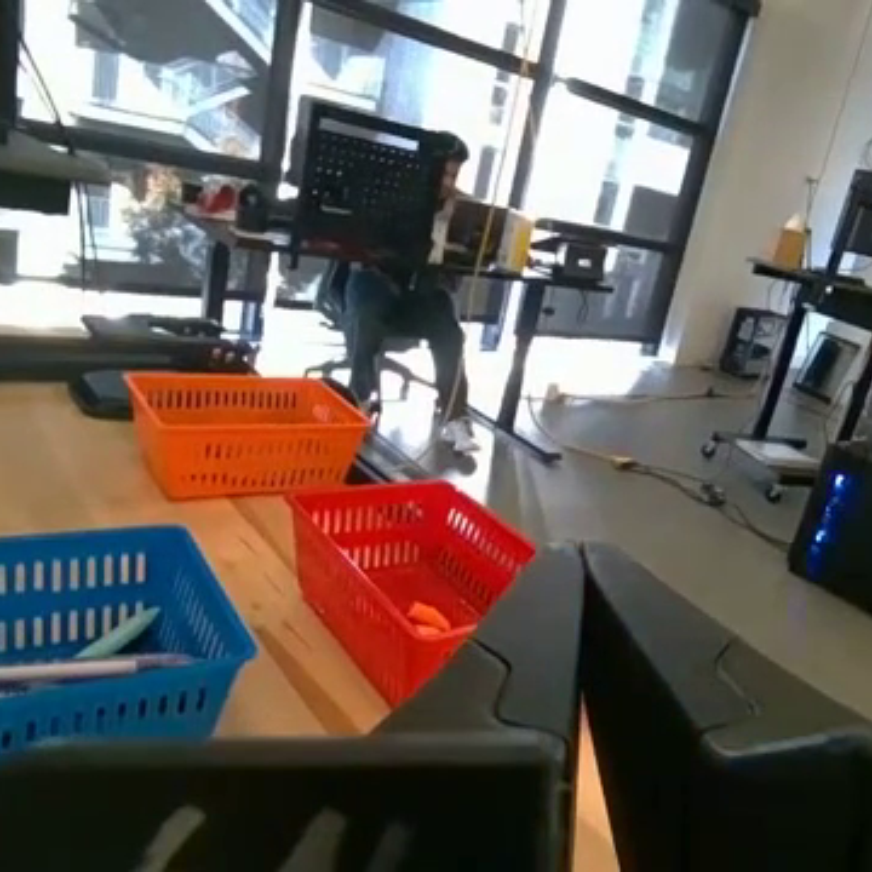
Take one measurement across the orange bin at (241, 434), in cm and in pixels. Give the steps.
Actual size ≈ 15.0 cm
Edges: (139, 436), (362, 436)
Apparent size = 362 - 139 = 223 px
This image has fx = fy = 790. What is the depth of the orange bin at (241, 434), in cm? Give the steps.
Depth = focal length × actual size / apparent size = 790 × 15.0 / 223 = 53.1 cm
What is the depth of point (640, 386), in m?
5.119
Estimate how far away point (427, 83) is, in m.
4.118
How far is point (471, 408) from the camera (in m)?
3.881
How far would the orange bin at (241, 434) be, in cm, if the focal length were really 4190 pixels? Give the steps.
Depth = focal length × actual size / apparent size = 4190 × 15.0 / 223 = 281.8 cm
